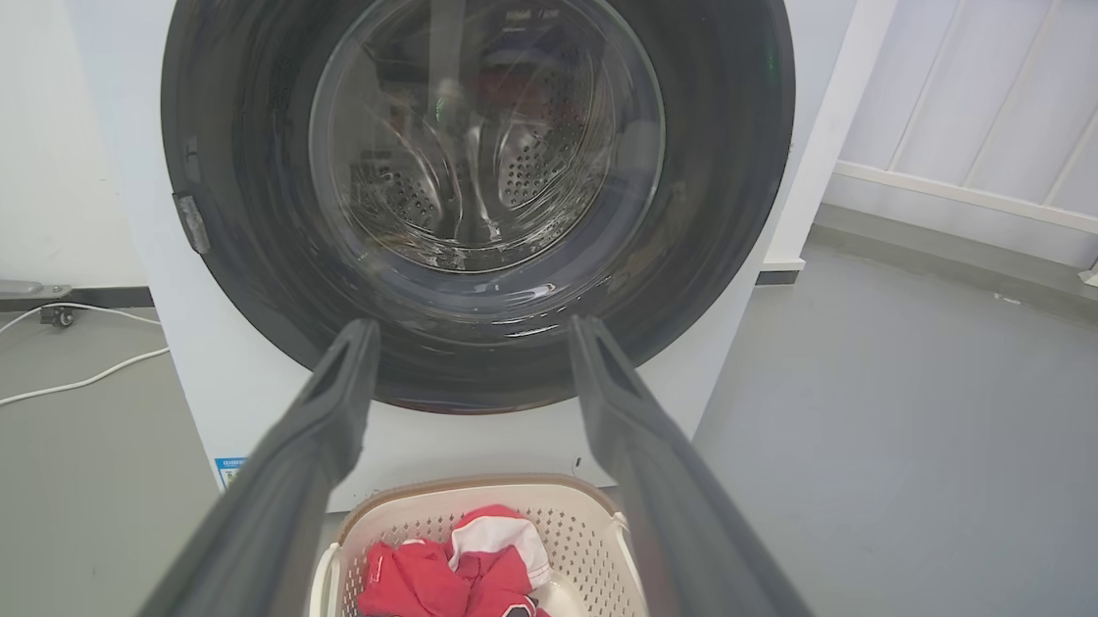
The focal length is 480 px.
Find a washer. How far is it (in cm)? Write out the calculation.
Location: (453, 149)
Edge pixels: (134, 235), (762, 235)
Size in pixels = 762 - 134 = 628 px
True size ~ 54.0 cm
Depth = focal length * true size / size in pixels = 480 * 54.0 / 628 = 41.3 cm
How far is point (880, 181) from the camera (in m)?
1.552
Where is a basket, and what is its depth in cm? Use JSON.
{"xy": [592, 593], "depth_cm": 53.4}
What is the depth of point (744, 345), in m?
1.042
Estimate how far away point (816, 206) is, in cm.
120.3
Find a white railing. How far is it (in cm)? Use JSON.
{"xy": [954, 191], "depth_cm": 145.3}
